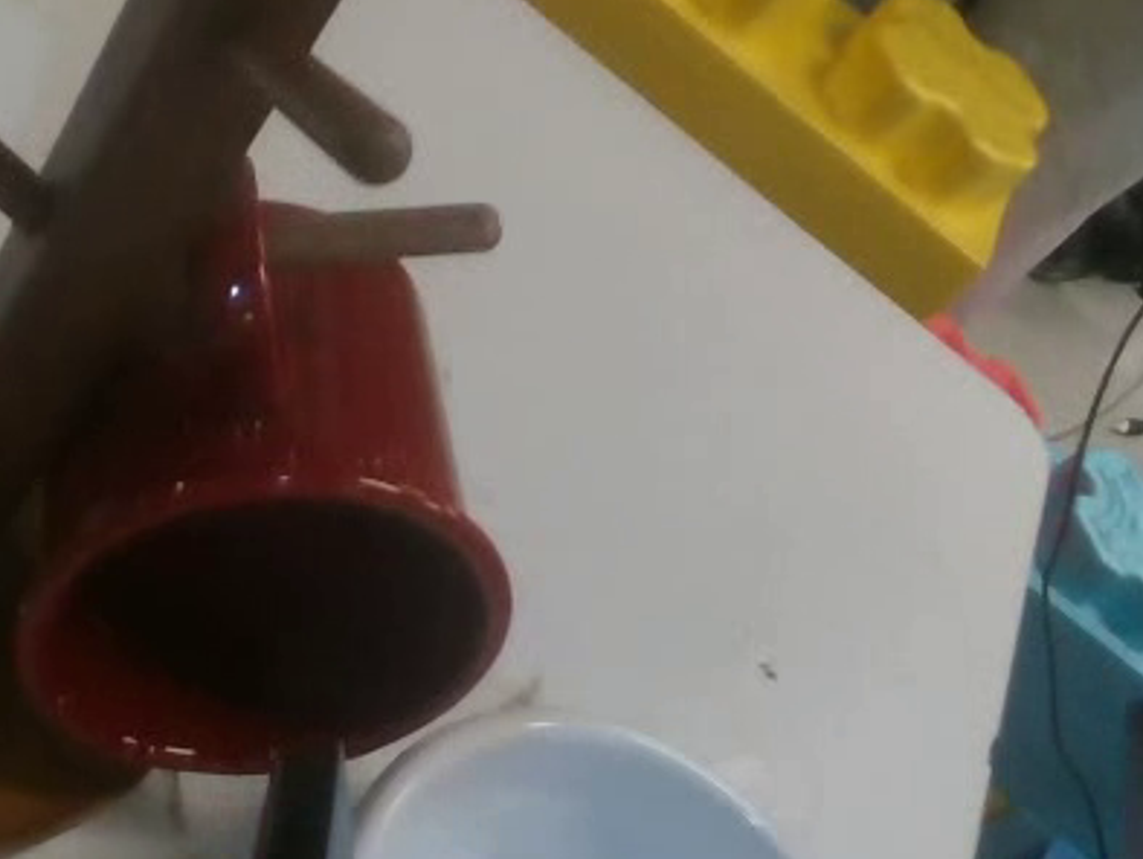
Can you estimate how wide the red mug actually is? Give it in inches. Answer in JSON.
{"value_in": 3.7}
